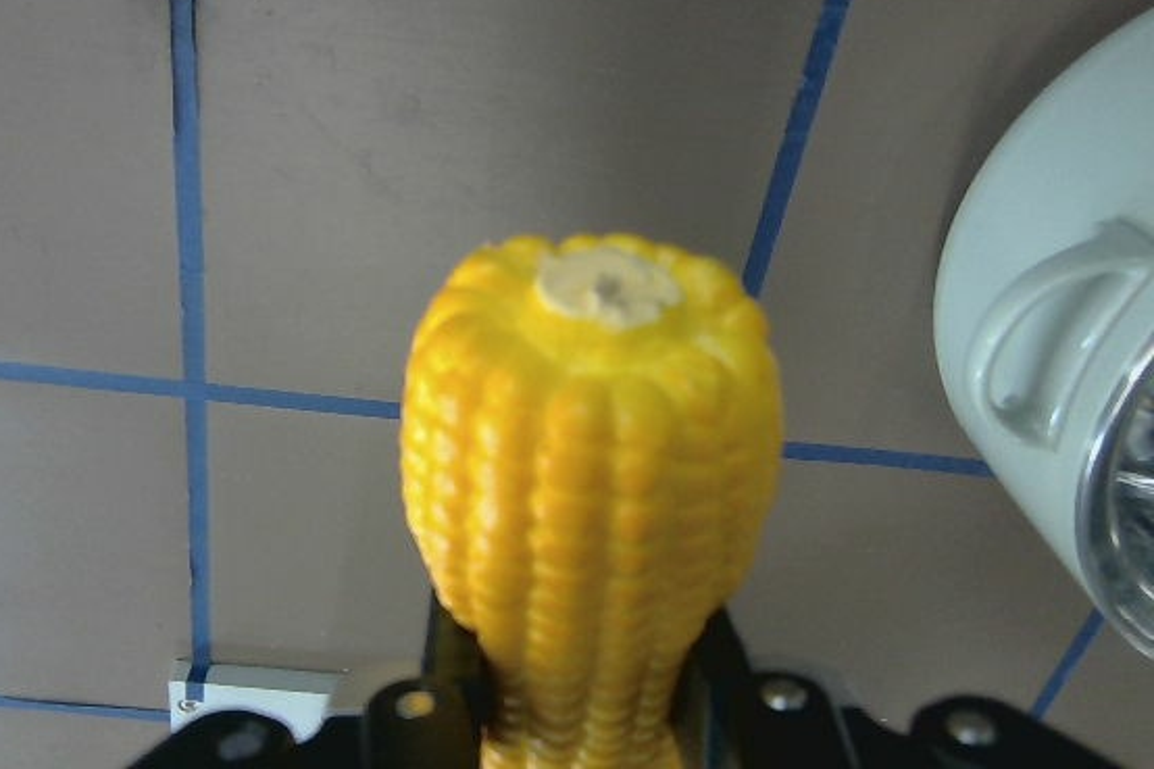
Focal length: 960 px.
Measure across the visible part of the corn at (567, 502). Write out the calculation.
True span ≈ 4.7 cm
Edge pixels: (405, 502), (769, 502)
Apparent span = 769 - 405 = 364 px
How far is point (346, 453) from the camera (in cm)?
46.5
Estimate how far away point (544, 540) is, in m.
0.114
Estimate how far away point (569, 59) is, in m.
0.369
